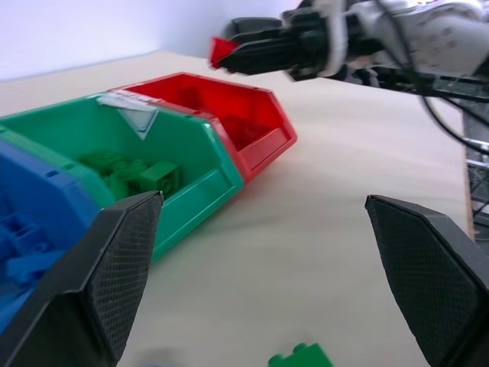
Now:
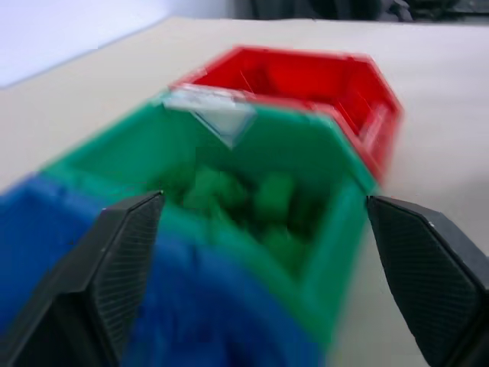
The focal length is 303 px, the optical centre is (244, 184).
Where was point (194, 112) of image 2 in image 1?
[118, 109]
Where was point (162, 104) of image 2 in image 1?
[94, 98]
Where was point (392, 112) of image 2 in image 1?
[284, 135]
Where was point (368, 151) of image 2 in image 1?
[238, 151]
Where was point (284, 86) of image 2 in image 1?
[211, 106]
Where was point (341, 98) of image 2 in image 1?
[250, 120]
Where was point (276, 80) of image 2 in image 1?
[205, 101]
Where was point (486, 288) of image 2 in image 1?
on the gripper
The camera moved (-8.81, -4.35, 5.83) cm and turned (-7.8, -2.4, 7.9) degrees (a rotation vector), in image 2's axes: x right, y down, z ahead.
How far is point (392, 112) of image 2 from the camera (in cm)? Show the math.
Same point in image 1: (284, 135)
Lens distortion: small
Without the rotation = (284, 135) rotated by (7.8, 2.4, -7.9) degrees = (288, 85)
Shift in x = 288 - 392 = -104 px
Pixels from centre = 288 - 244 = 44 px
Depth = (focal length * move right - pixels from centre * move ahead) / shift = (303 * (-8.81) - 44 * 5.83) / (-104) = (-2669.43 - 256.52) / (-104) = -2925.95 / (-104) = 28.1 cm
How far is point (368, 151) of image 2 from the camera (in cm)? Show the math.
Same point in image 1: (238, 151)
Lens distortion: small
Without the rotation = (238, 151) rotated by (7.8, 2.4, -7.9) degrees = (243, 109)
Shift in x = 243 - 368 = -125 px
Pixels from centre = 243 - 244 = -1 px
Depth = (focal length * move right - pixels from centre * move ahead) / shift = (303 * (-8.81) - (-1) * 5.83) / (-125) = (-2669.43 - (-5.83)) / (-125) = -2663.6 / (-125) = 21.3 cm
